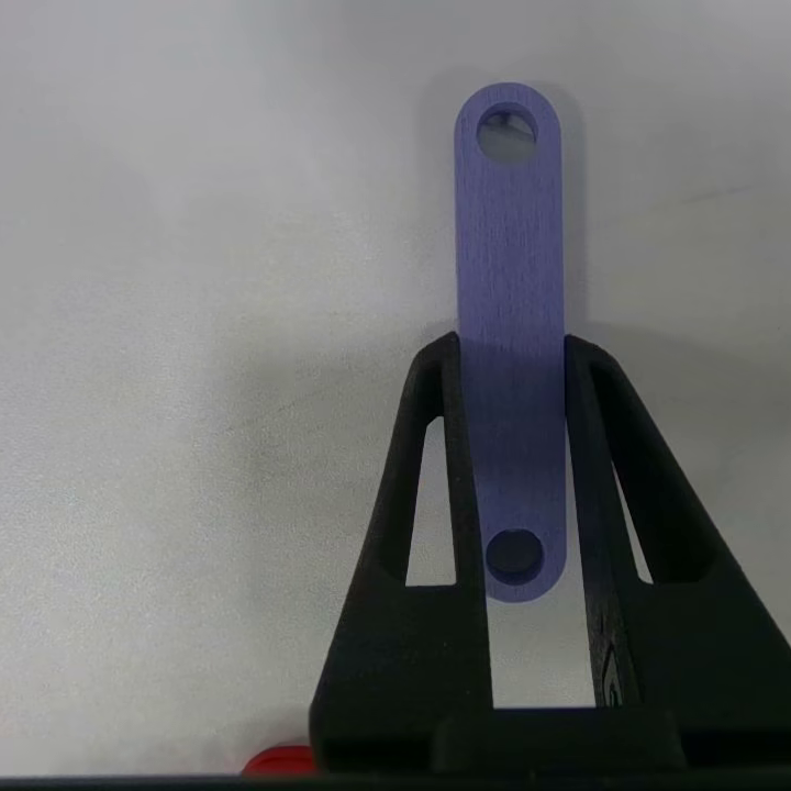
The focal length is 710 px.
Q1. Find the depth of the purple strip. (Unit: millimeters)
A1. 114

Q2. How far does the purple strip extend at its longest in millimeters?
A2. 86

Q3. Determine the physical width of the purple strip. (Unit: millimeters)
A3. 17

